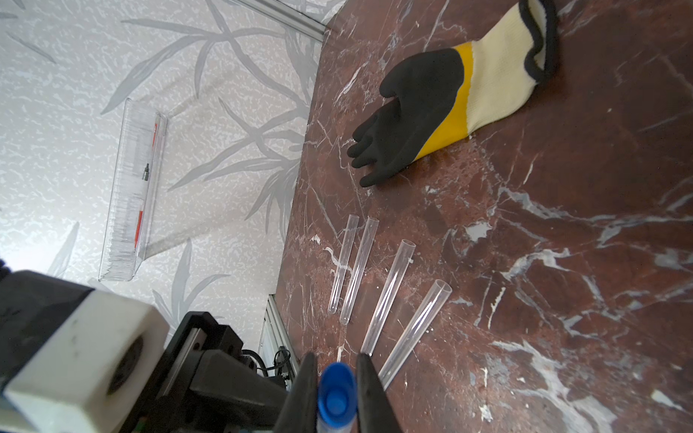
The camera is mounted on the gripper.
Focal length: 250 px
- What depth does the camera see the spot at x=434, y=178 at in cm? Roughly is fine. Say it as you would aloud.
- Twenty-six centimetres.
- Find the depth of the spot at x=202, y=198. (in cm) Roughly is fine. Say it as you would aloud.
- Sixty-five centimetres.
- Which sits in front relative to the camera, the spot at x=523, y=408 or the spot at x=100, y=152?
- The spot at x=523, y=408.
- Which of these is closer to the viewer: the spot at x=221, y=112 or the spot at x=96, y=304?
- The spot at x=96, y=304.
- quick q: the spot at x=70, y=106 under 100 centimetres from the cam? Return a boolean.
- True
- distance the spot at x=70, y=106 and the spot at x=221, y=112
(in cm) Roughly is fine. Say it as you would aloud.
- Twenty-nine centimetres.
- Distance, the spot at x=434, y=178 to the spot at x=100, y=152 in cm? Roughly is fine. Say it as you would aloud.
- Seventy-one centimetres.
